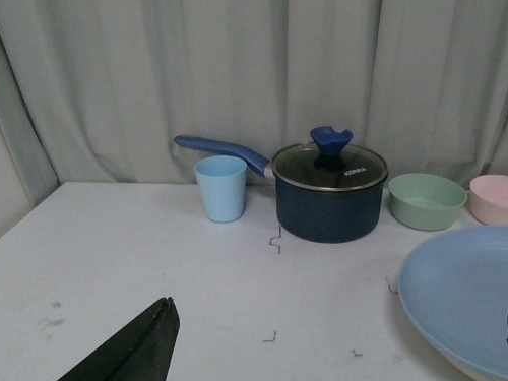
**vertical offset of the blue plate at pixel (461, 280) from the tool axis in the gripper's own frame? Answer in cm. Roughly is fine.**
Shift 24 cm down.

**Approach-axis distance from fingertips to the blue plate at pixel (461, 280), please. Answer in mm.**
305 mm ahead.

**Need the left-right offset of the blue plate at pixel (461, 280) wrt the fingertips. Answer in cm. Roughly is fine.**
Roughly 19 cm right.

